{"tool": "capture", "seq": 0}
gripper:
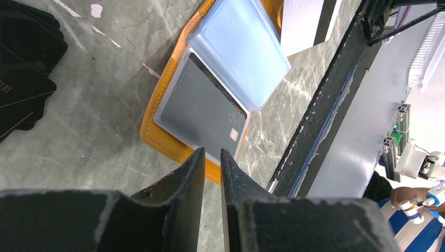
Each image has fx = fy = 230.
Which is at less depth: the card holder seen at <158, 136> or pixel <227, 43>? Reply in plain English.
Closer: the card holder seen at <158, 136>

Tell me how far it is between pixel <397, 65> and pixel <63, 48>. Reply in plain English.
~69.9 cm

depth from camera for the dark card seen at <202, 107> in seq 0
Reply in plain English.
That's 16.1 cm.

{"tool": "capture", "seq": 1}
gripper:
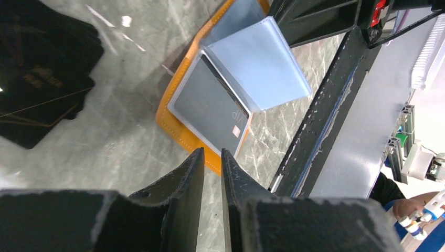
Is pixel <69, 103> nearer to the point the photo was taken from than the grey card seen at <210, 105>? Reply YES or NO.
YES

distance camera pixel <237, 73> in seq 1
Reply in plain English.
Approximately 19.2 cm.

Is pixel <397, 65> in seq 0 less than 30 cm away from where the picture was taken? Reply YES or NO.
NO

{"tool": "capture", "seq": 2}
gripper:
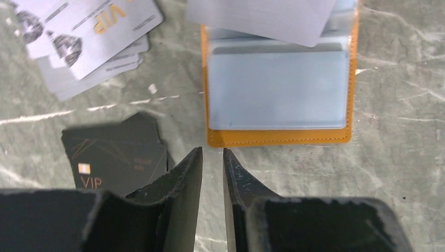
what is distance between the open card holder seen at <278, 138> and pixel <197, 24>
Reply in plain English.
10.0 cm

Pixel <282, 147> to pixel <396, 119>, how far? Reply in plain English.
roughly 8.0 cm

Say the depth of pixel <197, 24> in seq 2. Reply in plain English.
About 16.2 cm.

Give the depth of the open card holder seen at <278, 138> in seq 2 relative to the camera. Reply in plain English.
The depth is 16.6 cm.

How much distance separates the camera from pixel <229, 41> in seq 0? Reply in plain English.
Pixel <229, 41> in seq 0 sits about 17.1 cm away.

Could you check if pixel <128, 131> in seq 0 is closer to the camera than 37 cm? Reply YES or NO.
YES

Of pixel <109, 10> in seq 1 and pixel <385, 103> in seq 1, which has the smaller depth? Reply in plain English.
Pixel <109, 10> in seq 1 is in front.

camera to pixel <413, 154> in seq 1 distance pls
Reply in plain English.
87.4 cm.

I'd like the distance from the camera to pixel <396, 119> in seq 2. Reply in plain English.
It's about 15.8 cm away.

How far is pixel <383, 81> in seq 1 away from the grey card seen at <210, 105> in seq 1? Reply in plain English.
I'd say 51.5 cm.

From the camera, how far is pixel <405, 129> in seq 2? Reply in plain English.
It's about 15.8 cm away.

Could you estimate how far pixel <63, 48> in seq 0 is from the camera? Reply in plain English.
11.4 cm from the camera.

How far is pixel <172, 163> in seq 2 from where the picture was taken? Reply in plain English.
Pixel <172, 163> in seq 2 sits about 18.8 cm away.

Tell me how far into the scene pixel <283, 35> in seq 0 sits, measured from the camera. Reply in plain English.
That's 19.7 cm.

